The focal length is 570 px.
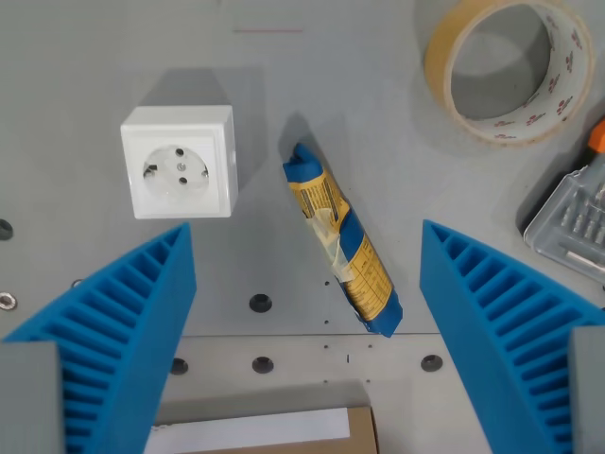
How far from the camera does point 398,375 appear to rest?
481 millimetres

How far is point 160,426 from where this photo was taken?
496 mm

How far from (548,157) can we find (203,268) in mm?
260

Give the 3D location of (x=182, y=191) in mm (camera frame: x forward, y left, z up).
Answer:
(361, 77, 26)

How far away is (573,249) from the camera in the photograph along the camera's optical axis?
406 millimetres

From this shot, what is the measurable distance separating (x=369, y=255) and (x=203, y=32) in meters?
0.185

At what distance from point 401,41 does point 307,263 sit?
170mm

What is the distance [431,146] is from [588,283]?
6.65 inches

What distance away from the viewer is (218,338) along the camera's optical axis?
46.1 centimetres

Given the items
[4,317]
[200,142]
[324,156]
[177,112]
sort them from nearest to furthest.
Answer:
[200,142]
[177,112]
[324,156]
[4,317]

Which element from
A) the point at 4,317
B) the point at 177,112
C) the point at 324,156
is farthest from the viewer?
the point at 4,317

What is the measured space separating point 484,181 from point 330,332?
167 mm

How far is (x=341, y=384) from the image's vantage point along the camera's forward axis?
0.483 meters

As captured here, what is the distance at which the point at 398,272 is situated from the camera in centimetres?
43.7

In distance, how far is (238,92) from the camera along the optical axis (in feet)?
1.224

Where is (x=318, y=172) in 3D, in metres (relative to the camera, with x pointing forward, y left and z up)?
(0.363, -0.008, 0.039)

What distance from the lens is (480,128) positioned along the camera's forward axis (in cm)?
36.1

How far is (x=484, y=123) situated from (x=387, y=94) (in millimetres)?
67

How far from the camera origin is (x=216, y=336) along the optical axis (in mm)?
460

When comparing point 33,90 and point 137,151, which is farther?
point 33,90

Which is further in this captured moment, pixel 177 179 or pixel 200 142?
pixel 177 179

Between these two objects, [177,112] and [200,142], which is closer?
[200,142]

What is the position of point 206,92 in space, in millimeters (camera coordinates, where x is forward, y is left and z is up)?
(373, 64, 92)
